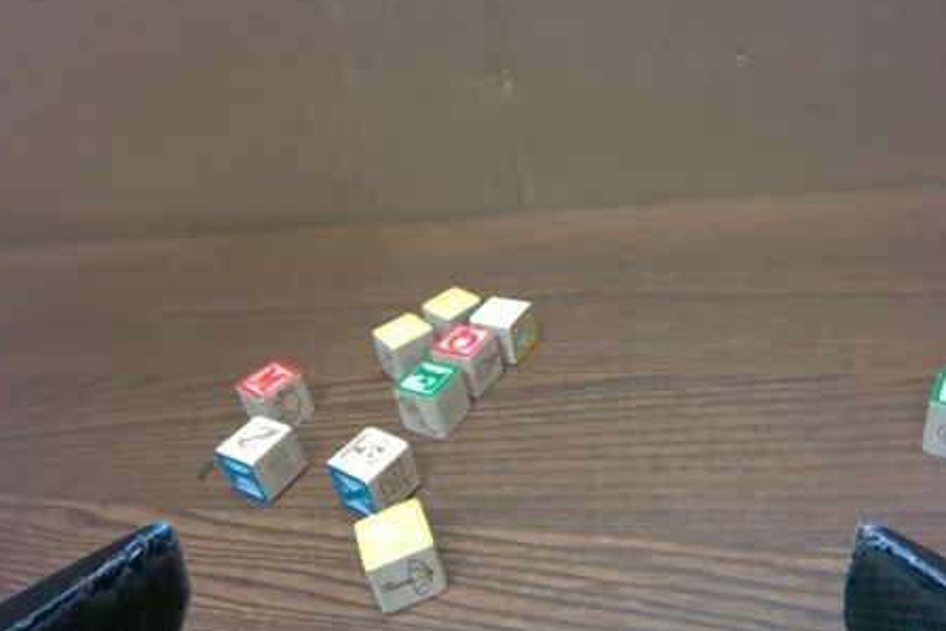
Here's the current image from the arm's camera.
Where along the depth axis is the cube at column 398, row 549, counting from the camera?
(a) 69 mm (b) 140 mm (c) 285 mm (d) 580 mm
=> (c)
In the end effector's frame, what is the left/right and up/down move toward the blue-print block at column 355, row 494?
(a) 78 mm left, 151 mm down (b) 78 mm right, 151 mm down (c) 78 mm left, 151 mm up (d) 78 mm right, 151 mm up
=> (a)
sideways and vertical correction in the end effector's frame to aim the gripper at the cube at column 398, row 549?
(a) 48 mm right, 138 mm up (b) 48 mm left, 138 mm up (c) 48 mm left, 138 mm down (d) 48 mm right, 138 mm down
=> (c)
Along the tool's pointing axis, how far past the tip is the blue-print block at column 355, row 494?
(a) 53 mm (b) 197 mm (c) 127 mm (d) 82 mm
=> (b)
